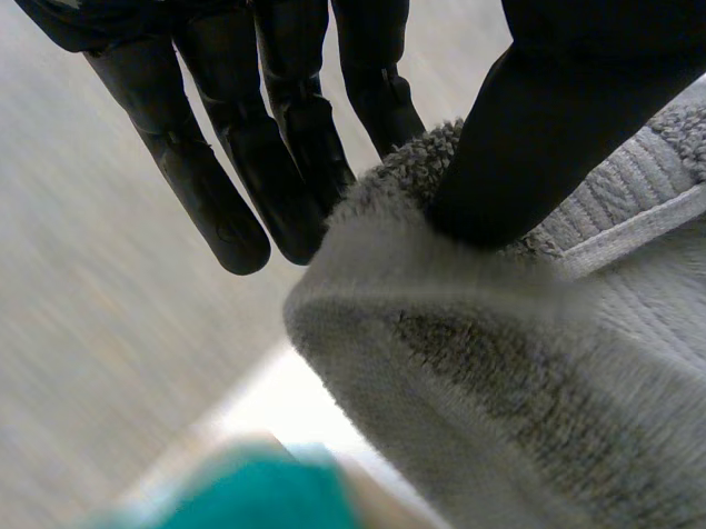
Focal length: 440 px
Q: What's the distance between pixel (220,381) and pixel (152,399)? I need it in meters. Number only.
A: 0.079
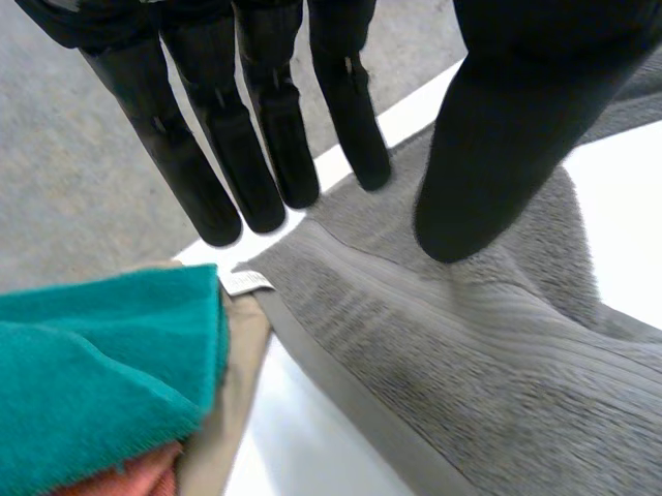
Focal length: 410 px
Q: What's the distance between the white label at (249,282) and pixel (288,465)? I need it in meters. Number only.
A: 0.172
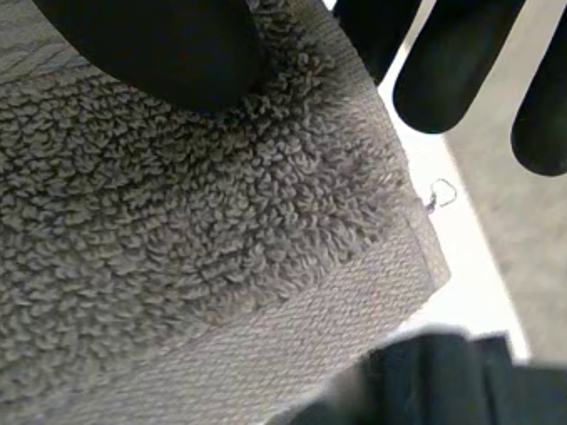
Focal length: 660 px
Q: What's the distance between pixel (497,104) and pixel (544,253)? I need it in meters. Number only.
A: 0.134
